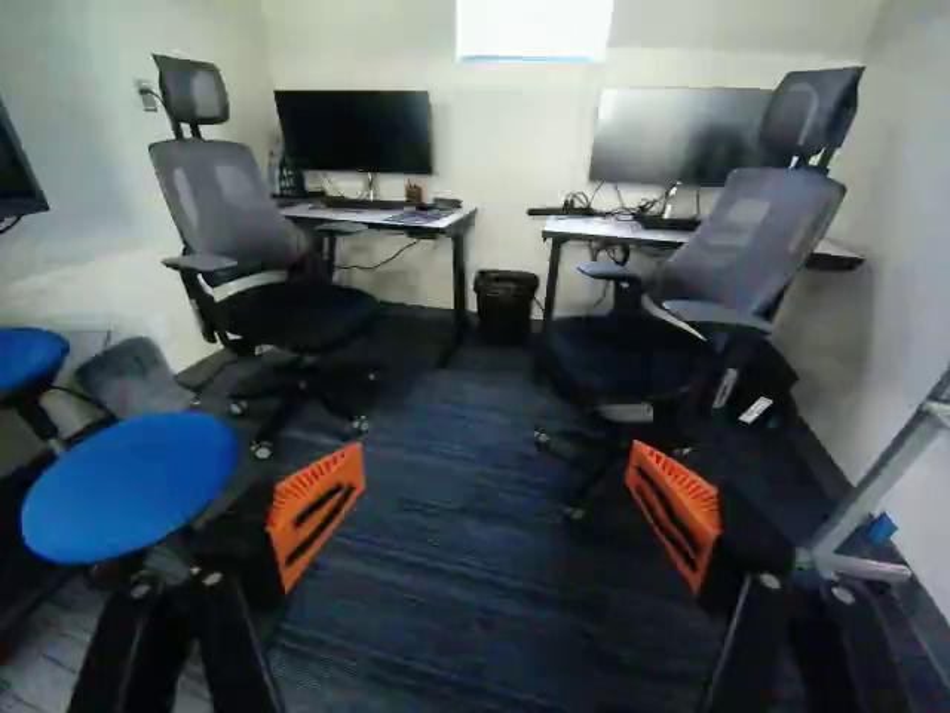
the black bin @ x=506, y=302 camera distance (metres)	2.03
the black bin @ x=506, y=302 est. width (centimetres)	32
